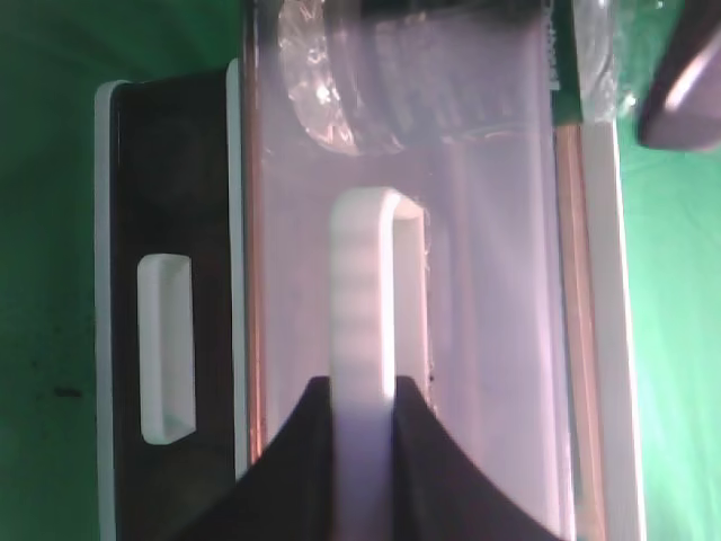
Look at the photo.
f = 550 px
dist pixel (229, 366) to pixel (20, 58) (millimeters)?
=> 202
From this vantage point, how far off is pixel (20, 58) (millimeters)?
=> 302
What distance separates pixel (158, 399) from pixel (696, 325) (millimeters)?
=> 425
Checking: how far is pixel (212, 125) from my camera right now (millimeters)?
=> 332
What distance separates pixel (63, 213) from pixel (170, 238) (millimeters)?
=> 59
